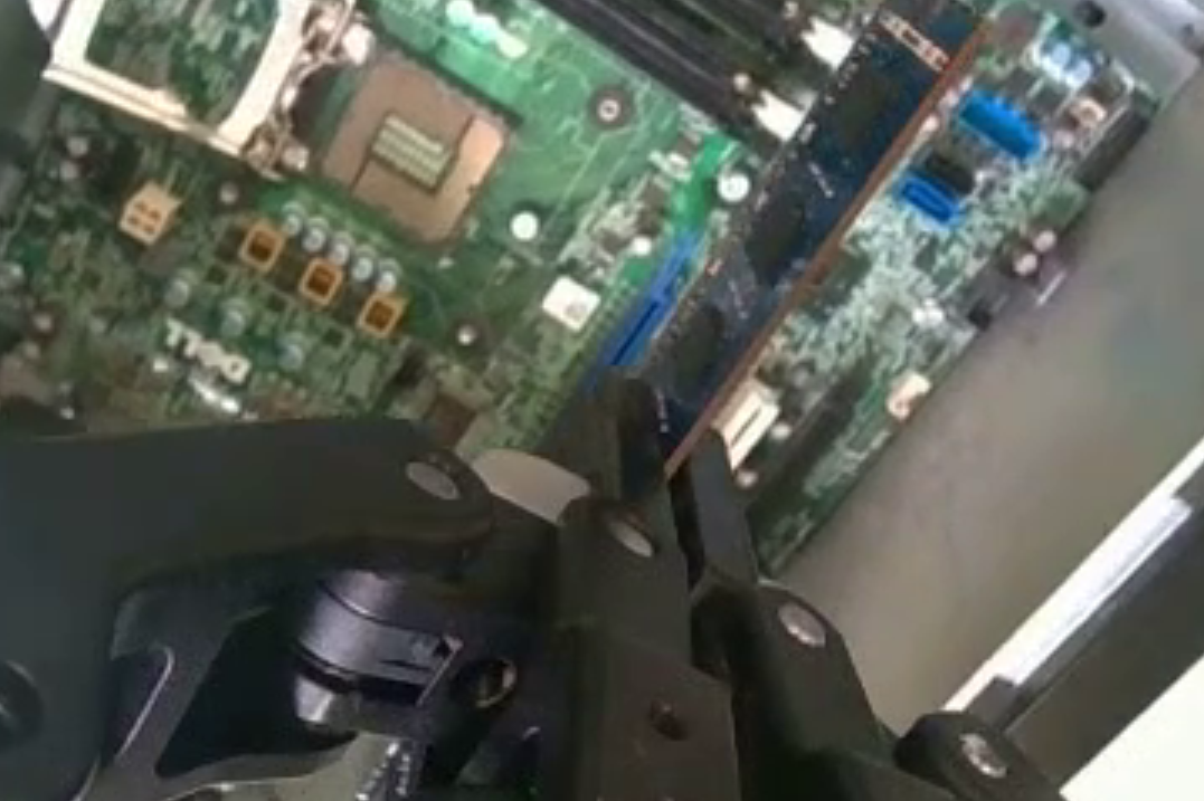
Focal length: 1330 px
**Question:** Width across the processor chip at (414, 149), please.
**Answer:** ~4.0 cm

